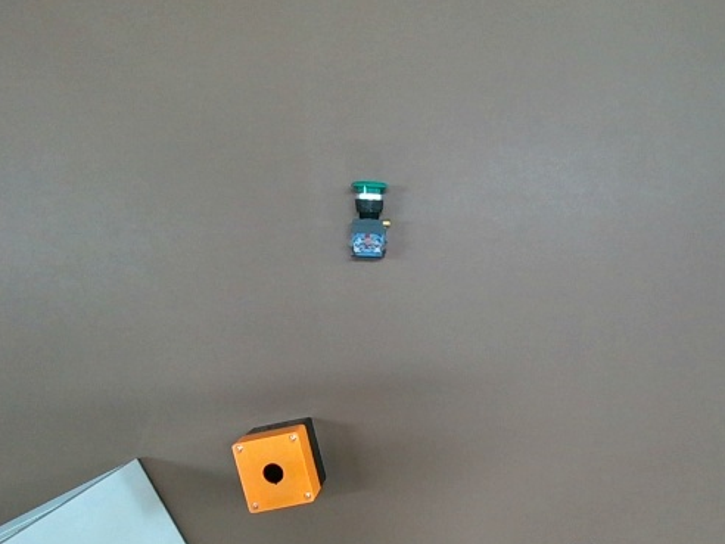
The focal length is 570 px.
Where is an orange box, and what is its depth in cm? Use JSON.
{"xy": [277, 457], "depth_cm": 59.1}
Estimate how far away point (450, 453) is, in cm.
65.5
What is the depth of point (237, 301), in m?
0.632
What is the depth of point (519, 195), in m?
0.609
